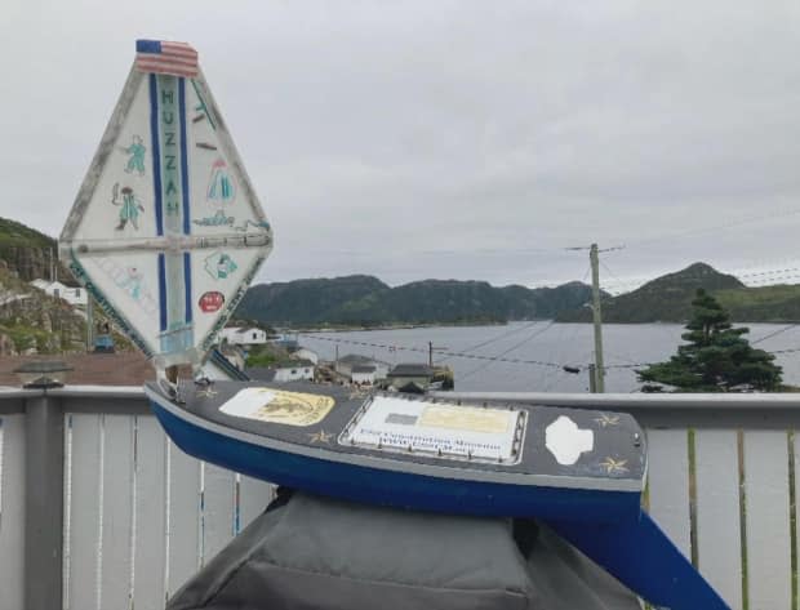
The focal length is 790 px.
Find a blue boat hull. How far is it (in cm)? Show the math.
Location: (395, 482)
Edges: (167, 432), (635, 517)
Size in pixels = √((635 − 167)² + (517 − 432)²) = 476 px
Actual size ≈ 132.0 cm
Depth = focal length × actual size ÷ size in pixels = 790 × 132.0 ÷ 476 = 219.1 cm
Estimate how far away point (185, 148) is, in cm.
225.7
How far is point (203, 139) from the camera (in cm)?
225.8
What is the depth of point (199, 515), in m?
2.338
